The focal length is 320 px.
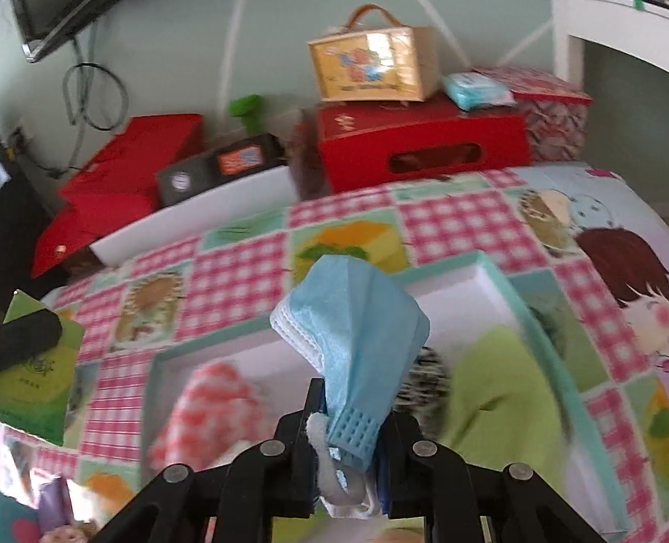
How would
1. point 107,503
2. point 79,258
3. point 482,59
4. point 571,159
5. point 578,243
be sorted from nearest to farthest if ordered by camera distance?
point 107,503 → point 578,243 → point 571,159 → point 482,59 → point 79,258

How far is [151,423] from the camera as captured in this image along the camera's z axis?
198mm

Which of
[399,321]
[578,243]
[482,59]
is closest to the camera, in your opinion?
[399,321]

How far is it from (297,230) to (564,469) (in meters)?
0.331

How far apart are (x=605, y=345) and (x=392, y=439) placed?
0.704ft

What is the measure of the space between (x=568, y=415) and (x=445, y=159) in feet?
1.280

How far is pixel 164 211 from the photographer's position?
433 millimetres

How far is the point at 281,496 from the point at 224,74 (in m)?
0.731

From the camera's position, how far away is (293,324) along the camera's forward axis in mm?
116

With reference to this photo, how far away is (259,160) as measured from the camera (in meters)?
0.416

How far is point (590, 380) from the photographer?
15.9 centimetres

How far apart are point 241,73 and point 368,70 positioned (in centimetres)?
28.7

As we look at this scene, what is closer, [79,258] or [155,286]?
[155,286]

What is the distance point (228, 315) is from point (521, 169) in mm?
393

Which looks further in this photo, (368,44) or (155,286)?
(368,44)

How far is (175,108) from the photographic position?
0.591 meters

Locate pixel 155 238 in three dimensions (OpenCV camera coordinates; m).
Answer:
(-0.292, -0.060, 0.457)

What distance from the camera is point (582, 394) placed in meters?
0.155

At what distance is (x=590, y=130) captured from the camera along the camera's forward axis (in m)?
0.476

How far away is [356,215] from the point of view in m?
0.341

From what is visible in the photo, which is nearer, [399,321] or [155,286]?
[399,321]

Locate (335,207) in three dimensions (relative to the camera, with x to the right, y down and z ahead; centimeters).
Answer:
(0.1, -7.4, 36.2)

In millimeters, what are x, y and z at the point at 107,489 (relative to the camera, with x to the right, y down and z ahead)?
(-212, 190, 179)
